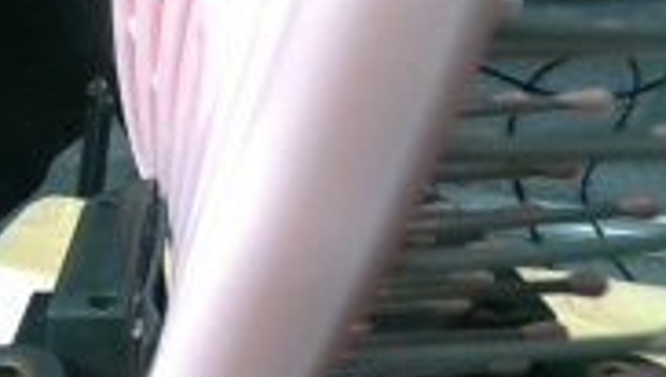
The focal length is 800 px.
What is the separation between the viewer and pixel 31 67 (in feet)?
4.557

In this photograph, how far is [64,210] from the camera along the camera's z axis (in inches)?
24.35

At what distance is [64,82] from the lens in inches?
58.18

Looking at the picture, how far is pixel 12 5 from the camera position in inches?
52.56
